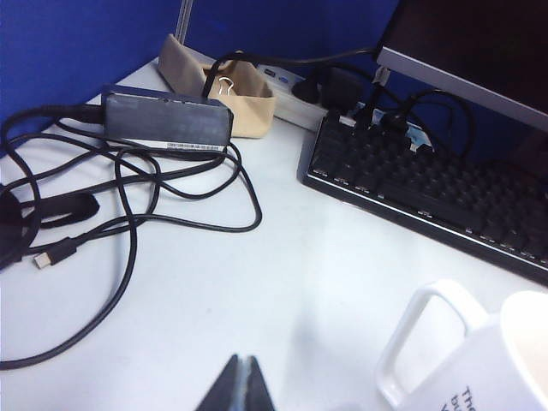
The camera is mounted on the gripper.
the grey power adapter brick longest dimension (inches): 4.4
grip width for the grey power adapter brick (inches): 1.9
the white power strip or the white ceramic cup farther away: white power strip
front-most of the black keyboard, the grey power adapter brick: grey power adapter brick
